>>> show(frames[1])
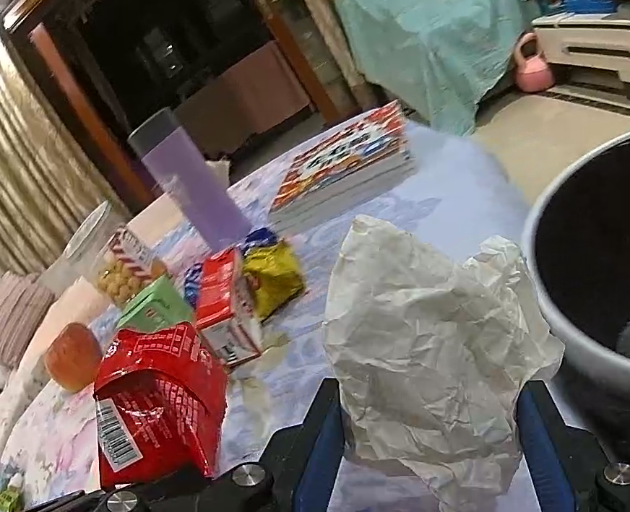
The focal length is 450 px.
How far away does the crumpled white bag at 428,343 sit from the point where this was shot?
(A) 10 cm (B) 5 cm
A
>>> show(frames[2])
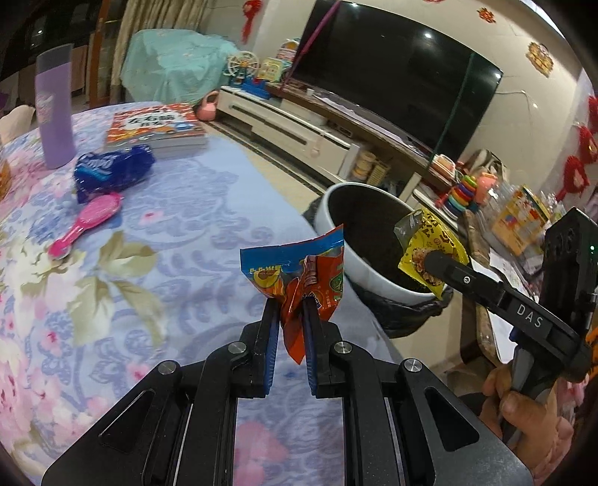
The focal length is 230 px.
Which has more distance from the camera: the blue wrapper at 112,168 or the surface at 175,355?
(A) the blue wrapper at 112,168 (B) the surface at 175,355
A
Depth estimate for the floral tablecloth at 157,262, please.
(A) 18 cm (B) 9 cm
A
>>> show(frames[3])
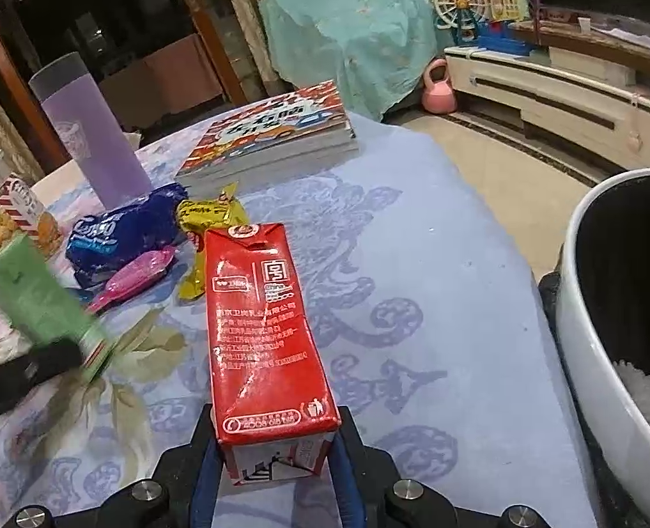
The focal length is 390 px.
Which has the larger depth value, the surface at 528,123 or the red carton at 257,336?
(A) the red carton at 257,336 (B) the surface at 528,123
B
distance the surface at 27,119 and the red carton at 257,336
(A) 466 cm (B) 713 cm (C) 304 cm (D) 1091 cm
C
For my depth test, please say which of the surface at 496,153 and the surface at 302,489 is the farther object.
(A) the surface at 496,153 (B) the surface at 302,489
A
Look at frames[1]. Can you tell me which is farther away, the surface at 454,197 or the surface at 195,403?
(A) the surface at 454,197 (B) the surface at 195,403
A
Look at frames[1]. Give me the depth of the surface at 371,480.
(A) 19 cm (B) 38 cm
A
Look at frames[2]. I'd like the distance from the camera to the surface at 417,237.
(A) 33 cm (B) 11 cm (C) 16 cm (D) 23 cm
C
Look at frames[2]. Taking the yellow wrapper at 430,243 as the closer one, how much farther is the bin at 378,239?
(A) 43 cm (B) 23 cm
B
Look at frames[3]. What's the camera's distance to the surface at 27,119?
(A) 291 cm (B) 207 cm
B
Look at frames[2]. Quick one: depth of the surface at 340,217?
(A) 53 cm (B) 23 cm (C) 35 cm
C
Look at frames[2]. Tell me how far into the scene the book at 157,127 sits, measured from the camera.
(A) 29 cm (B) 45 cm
A
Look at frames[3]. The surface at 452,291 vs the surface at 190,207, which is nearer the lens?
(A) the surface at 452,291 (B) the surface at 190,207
A
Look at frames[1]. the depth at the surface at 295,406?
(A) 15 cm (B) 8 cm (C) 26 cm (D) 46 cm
C
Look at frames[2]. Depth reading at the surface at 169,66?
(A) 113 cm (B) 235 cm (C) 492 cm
A
